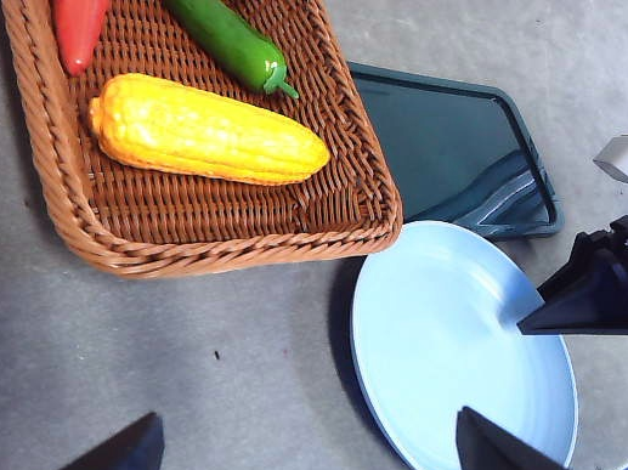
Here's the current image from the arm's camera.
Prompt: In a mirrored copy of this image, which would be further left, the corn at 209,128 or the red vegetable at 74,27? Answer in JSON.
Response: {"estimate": "the corn"}

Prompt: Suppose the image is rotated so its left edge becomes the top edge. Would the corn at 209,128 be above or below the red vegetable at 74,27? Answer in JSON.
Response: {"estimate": "below"}

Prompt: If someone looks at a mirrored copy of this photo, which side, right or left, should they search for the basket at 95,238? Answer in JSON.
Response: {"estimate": "right"}

